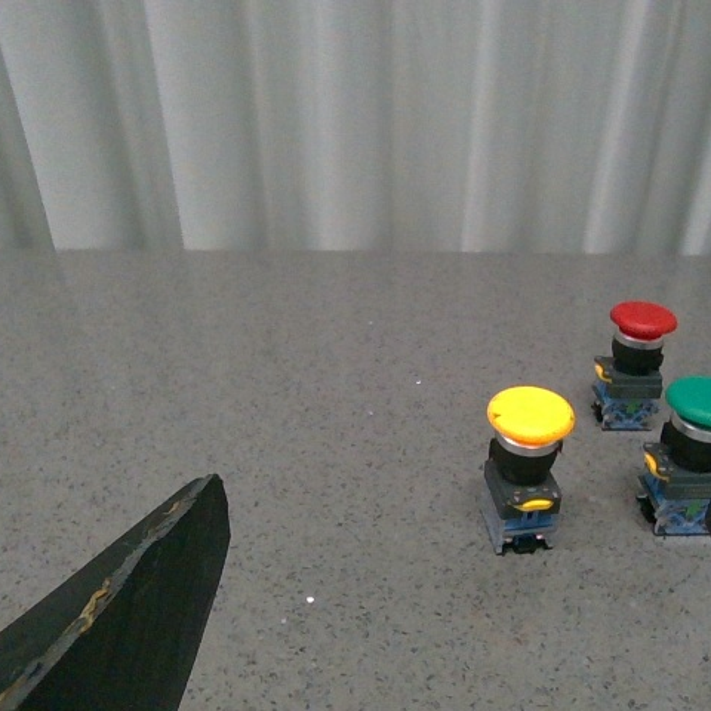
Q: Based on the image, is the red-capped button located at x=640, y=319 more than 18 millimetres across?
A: yes
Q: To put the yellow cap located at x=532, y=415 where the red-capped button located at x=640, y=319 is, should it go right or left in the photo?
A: right
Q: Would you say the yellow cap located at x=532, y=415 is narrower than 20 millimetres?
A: no
